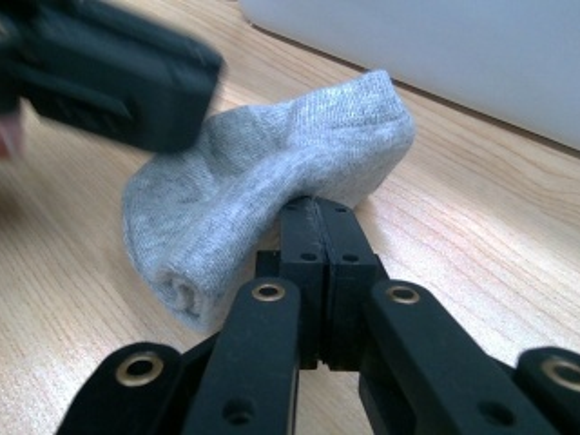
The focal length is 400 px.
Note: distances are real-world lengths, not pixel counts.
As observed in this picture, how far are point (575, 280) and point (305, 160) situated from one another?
0.095 m

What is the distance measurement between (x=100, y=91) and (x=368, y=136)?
2.64 inches

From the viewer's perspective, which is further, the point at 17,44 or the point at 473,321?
the point at 473,321

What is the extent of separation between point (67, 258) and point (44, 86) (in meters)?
0.070

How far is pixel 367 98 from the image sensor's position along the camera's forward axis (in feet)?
0.304

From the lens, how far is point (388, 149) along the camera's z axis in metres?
0.097

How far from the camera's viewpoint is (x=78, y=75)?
93mm

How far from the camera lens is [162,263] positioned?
0.308ft

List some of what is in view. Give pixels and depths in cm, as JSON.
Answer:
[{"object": "sock", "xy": [260, 182], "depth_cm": 9.2}]

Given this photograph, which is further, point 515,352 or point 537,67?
point 537,67

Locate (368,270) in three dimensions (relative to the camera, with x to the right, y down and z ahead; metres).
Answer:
(0.014, 0.010, 0.072)

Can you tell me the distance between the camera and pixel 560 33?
0.123 metres

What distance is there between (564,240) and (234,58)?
0.167 m

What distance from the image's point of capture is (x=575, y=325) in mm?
114

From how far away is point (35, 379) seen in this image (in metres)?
0.116

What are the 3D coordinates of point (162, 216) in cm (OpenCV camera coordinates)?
(-3.4, 0.0, 10.5)

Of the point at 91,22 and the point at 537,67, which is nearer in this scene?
the point at 91,22

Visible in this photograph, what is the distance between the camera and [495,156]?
0.501 feet
